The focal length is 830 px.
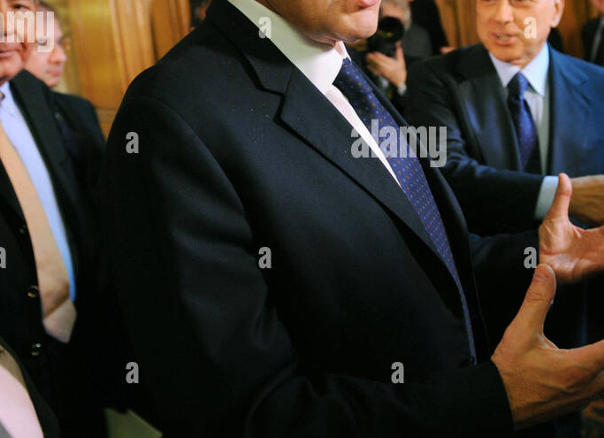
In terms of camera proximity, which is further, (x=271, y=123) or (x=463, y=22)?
(x=463, y=22)

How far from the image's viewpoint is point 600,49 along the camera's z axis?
4.60 m

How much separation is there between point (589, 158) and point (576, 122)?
4.7 inches

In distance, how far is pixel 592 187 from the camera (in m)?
2.14

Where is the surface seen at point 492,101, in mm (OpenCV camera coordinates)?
(592, -366, 2515)

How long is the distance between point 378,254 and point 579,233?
1.85ft

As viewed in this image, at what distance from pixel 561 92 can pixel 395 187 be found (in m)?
1.45

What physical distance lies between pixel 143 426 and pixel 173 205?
0.68 metres

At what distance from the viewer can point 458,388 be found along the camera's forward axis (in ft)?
3.63

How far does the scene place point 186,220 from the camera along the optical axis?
108 centimetres

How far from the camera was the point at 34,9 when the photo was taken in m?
2.29

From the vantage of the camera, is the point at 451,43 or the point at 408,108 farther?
the point at 451,43

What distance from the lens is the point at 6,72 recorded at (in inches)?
84.5

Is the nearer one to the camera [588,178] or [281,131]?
[281,131]

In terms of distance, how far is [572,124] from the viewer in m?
2.44

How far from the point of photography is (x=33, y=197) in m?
2.19

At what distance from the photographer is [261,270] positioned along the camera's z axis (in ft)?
3.77

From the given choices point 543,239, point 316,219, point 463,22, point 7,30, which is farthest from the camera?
point 463,22

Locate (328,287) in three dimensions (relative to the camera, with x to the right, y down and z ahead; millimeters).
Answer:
(39, 95, 1167)

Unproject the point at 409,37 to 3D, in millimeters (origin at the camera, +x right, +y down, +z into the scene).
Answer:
(624, -1058, 4744)

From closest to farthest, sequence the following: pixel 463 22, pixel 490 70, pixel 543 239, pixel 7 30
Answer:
1. pixel 543 239
2. pixel 7 30
3. pixel 490 70
4. pixel 463 22

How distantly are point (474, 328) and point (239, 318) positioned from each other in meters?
0.49

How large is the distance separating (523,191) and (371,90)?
102 cm
